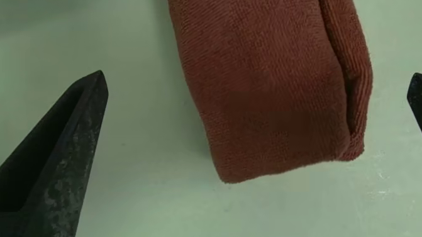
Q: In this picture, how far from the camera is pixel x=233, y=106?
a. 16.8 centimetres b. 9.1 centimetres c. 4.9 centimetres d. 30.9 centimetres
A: a.
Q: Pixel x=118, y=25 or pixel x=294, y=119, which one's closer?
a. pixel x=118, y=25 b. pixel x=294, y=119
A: b.
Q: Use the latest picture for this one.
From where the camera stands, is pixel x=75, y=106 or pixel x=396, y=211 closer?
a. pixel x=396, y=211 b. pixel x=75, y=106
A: b.
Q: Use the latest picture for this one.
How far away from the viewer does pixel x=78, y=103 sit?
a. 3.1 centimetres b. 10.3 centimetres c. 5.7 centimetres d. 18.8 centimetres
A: b.
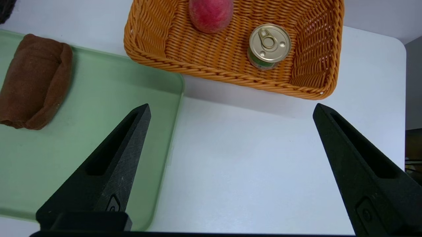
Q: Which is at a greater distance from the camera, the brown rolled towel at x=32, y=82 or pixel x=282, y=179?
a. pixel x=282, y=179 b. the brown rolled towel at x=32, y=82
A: a.
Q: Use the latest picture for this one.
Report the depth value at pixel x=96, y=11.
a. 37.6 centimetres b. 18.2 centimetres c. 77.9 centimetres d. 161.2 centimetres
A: a.
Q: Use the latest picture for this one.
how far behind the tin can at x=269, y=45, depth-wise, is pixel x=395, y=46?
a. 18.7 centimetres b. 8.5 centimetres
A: b.
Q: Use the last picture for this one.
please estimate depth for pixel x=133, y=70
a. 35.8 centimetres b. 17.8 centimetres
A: a.
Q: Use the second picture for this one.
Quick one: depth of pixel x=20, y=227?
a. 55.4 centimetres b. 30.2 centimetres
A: b.
